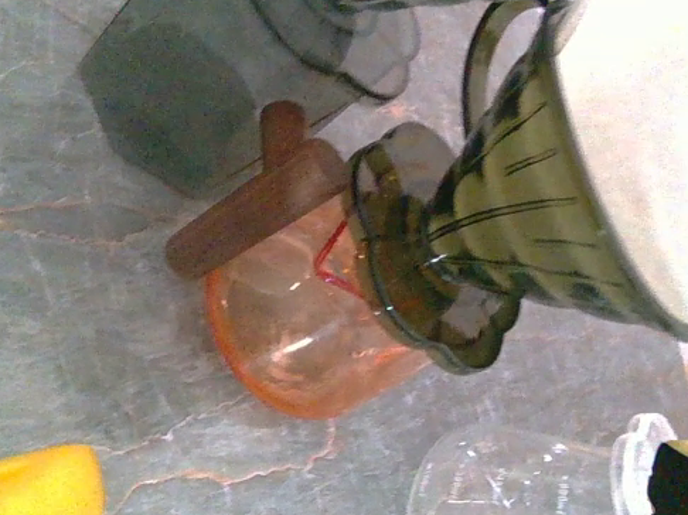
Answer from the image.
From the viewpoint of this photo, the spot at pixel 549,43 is 13 cm away.
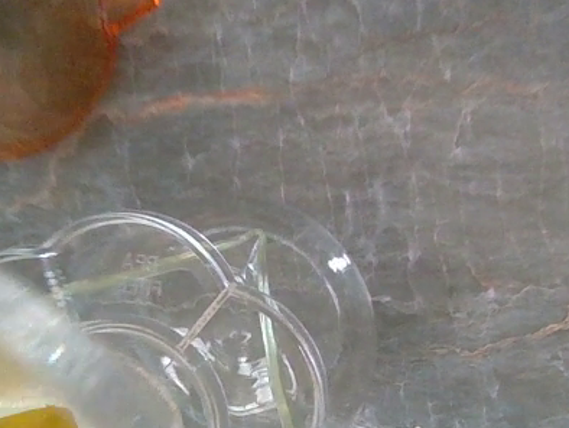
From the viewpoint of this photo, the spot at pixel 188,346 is 26 cm away.
